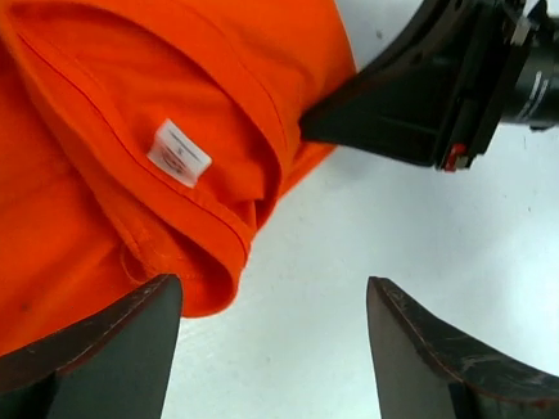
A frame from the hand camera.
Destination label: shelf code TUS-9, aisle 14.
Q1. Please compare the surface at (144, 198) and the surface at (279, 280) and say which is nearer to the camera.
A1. The surface at (144, 198)

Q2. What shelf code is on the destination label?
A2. TUS-9

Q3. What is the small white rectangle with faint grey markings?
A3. A label or tag

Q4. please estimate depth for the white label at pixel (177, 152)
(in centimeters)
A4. 22.4cm

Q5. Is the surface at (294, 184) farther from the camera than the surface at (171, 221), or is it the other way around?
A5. The surface at (294, 184)

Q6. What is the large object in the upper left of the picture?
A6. A piece of orange fabric

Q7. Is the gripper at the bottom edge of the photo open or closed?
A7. Open

